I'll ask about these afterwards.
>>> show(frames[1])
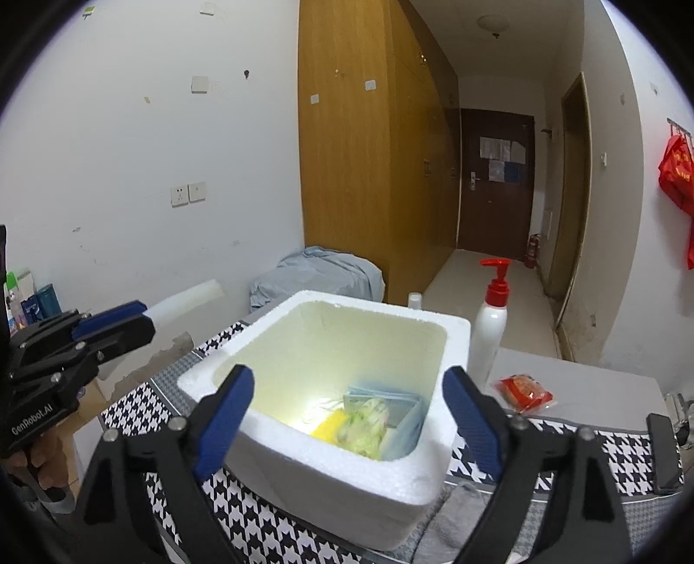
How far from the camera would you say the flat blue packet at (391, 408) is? Looks like 245 mm.
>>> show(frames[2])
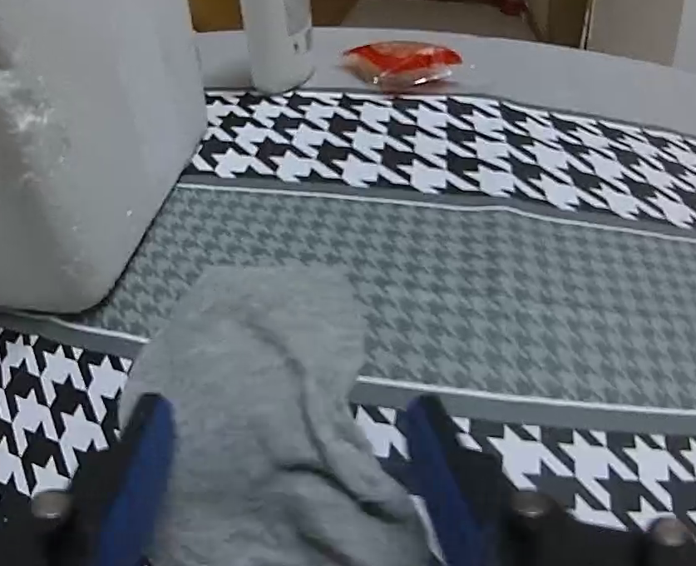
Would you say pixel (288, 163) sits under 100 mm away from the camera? No.
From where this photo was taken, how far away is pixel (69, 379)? Somewhere near 167 mm.
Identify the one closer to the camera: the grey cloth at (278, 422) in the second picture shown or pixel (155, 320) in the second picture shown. Looks like the grey cloth at (278, 422) in the second picture shown.
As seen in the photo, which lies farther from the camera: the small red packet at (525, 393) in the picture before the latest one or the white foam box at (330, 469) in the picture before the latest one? The small red packet, by depth.
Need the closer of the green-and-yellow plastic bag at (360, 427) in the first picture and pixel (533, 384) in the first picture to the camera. The green-and-yellow plastic bag at (360, 427) in the first picture is the nearer one.
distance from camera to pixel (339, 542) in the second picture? Depth: 120 mm.
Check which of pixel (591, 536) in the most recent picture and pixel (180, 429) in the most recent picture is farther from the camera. Pixel (180, 429) in the most recent picture, by depth.
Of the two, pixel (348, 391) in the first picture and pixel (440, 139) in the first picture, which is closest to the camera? That's pixel (348, 391) in the first picture.
